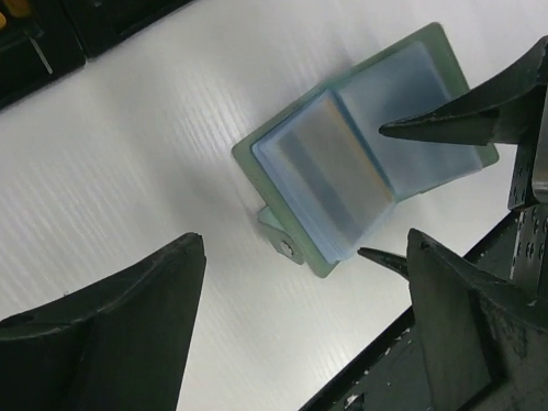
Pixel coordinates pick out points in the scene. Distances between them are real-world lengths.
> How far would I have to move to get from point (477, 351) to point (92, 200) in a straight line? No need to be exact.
Approximately 19 centimetres.
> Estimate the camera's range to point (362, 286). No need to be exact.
Roughly 30 centimetres from the viewpoint.
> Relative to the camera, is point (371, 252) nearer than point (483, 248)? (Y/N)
Y
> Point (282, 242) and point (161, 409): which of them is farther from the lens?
Point (282, 242) is deeper.
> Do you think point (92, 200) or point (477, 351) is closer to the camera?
The nearer one is point (477, 351).
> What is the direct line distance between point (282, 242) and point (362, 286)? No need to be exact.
That's roughly 8 centimetres.
